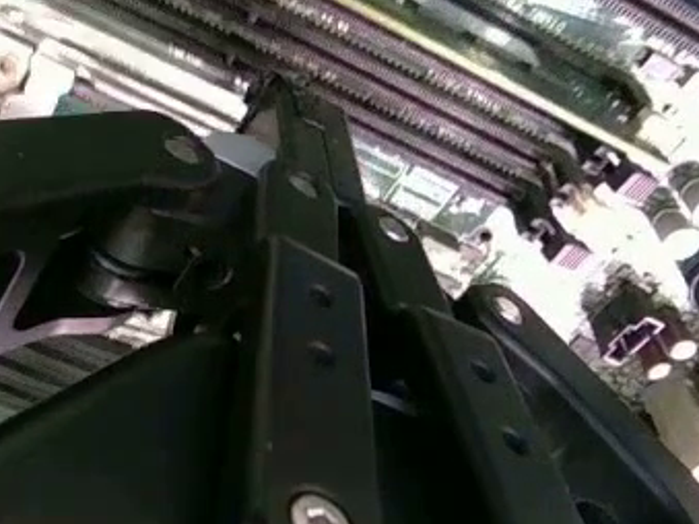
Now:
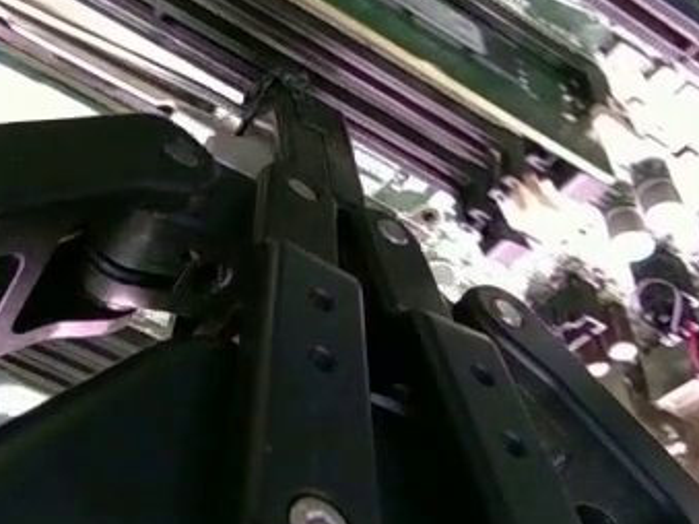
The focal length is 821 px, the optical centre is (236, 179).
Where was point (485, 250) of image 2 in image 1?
[549, 257]
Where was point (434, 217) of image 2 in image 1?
[491, 236]
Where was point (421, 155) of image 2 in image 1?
[480, 175]
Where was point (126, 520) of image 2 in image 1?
on the gripper
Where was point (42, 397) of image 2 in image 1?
hidden
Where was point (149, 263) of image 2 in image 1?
moved
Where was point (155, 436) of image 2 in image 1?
on the gripper
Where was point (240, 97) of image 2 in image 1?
hidden
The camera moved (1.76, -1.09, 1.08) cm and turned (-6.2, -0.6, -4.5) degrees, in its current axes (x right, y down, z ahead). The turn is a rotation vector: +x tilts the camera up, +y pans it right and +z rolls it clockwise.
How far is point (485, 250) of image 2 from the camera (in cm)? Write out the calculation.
In image 1: (549, 257)
Lens distortion: small
Without the rotation = (549, 257) rotated by (6.2, 0.6, 4.5) degrees = (553, 193)
Parallax in x = 553 − 485 = 68 px
Pixels from centre = 553 − 236 = 317 px
Depth = (focal length × move right − pixels from centre × move ahead) ÷ parallax = (821 × 1.76 − 317 × 1.08) ÷ 68 = (1444.96 − 342.36) ÷ 68 = 1102.6 ÷ 68 = 16.2 cm
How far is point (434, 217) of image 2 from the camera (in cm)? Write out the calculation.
In image 1: (491, 236)
Lens distortion: small
Without the rotation = (491, 236) rotated by (6.2, 0.6, 4.5) degrees = (498, 167)
Parallax in x = 498 − 434 = 64 px
Pixels from centre = 498 − 236 = 262 px
Depth = (focal length × move right − pixels from centre × move ahead) ÷ parallax = (821 × 1.76 − 262 × 1.08) ÷ 64 = (1444.96 − 282.96) ÷ 64 = 1162 ÷ 64 = 18.2 cm
